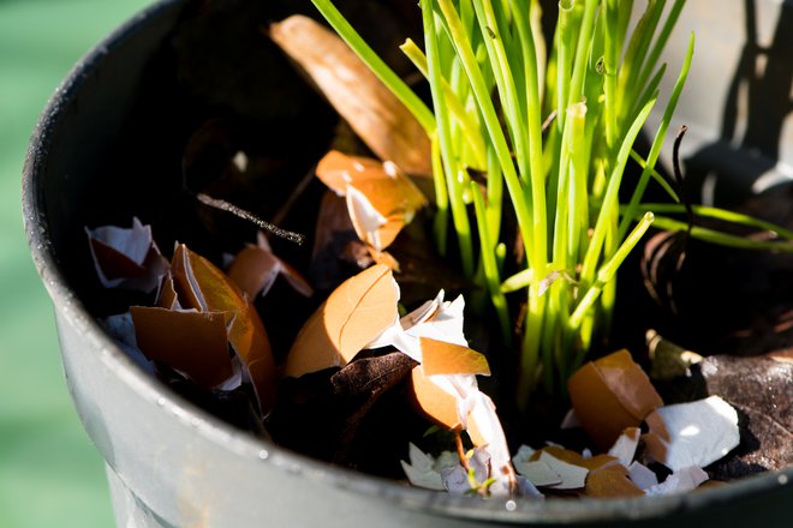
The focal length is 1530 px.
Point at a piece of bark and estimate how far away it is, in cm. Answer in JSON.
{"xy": [356, 93], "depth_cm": 43.2}
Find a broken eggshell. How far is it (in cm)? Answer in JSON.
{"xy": [204, 343], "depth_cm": 36.1}
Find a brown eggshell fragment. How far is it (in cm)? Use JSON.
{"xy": [233, 301], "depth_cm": 37.7}
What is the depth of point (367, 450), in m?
0.368
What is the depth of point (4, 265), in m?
0.577
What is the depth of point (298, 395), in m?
0.367
